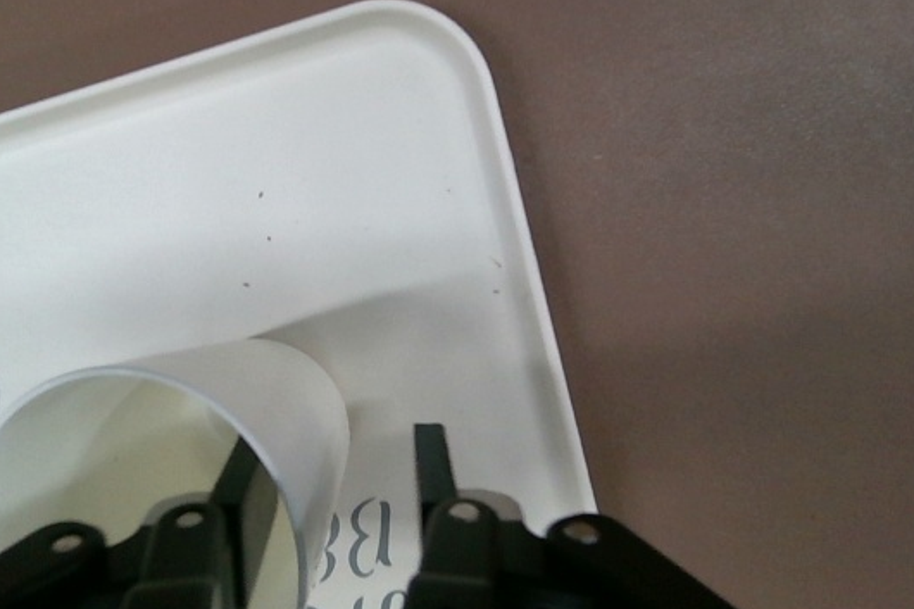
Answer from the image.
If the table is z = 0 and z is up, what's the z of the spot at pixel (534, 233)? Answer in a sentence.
It's 0.0 inches up.
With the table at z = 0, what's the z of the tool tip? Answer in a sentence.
I'd estimate 1.9 inches.
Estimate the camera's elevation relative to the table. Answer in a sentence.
It's 8.2 inches up.
